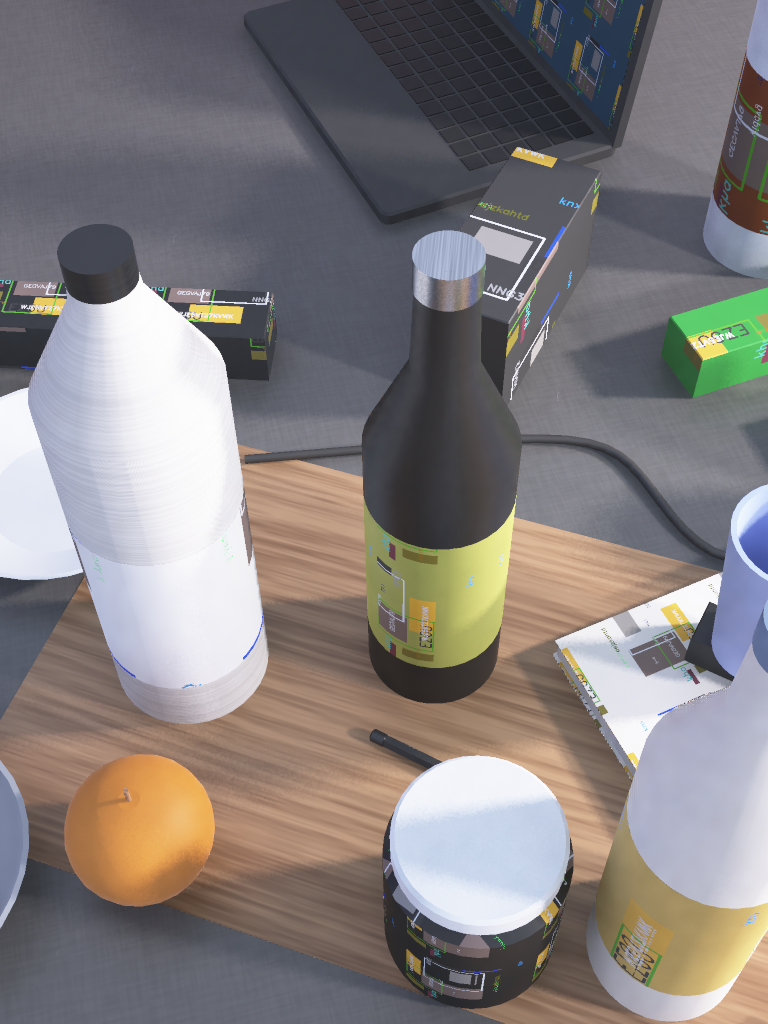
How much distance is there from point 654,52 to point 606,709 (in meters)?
0.659

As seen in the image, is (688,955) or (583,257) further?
(583,257)

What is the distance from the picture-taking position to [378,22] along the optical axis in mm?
1139

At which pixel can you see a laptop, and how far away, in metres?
[456, 86], 1.081 metres

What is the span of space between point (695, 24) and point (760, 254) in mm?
327

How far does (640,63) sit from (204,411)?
577 mm

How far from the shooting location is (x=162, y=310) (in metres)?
0.548

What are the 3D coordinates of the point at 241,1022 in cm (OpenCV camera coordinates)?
(-7.0, 24.9, 63.9)

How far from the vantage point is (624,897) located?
0.568 m

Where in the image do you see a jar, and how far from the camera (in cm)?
(475, 880), 56.6 cm

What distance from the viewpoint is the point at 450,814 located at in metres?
0.584

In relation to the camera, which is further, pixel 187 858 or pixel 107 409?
pixel 187 858

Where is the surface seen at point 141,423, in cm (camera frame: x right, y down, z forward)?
(-10.2, -3.7, 54.8)

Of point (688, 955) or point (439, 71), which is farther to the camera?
point (439, 71)

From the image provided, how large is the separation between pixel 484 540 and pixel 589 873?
0.192 m

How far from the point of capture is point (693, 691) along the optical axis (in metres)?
0.730

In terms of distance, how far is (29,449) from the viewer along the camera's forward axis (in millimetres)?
857

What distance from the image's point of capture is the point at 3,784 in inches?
26.97

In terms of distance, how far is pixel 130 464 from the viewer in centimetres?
55.6
